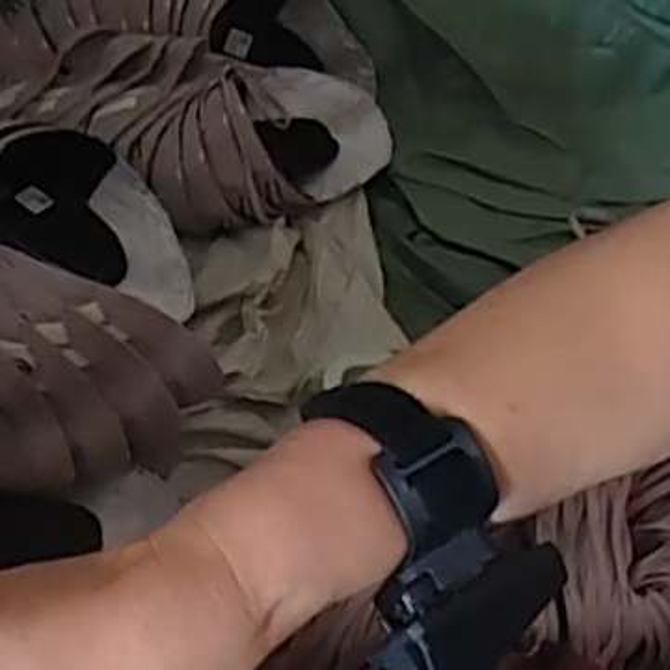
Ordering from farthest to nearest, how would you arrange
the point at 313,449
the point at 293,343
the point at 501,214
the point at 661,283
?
the point at 501,214 → the point at 293,343 → the point at 661,283 → the point at 313,449

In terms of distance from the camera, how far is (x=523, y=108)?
48.21 inches

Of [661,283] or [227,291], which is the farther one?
[227,291]

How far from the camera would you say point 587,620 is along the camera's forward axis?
70.9 cm

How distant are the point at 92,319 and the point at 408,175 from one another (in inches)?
19.70

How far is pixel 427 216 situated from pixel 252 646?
0.885 metres

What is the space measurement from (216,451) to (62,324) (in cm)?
20.2

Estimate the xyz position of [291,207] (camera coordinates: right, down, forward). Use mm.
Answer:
(-44, -126, 1081)

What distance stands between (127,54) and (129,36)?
0.029 meters

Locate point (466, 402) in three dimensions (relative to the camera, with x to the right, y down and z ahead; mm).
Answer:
(41, 21, 336)

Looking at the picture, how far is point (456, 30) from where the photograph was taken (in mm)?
1183

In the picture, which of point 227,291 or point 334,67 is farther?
point 334,67

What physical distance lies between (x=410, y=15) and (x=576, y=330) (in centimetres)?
90.7

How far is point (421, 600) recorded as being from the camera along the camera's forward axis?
1.098ft

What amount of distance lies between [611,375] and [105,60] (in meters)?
0.855

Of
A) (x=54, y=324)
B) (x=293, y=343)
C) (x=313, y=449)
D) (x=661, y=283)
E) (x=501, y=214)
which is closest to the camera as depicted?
(x=313, y=449)

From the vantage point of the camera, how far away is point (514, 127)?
122.3 cm

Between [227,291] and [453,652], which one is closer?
[453,652]

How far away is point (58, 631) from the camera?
10.82 inches

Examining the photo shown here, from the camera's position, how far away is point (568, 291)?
367 millimetres

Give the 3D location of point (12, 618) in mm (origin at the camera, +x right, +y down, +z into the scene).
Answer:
(-86, 76, 278)

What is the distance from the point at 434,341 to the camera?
35.5cm

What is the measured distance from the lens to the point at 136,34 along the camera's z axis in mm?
1100
